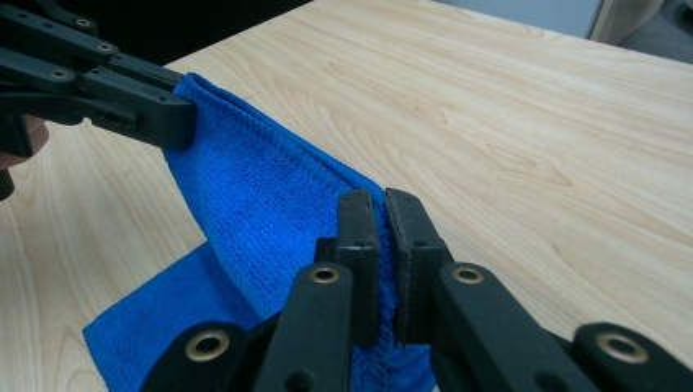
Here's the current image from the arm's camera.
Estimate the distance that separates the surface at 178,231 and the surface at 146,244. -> 2.2 centimeters.
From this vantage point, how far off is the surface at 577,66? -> 31.3 centimeters.
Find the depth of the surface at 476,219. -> 21.6 centimeters.
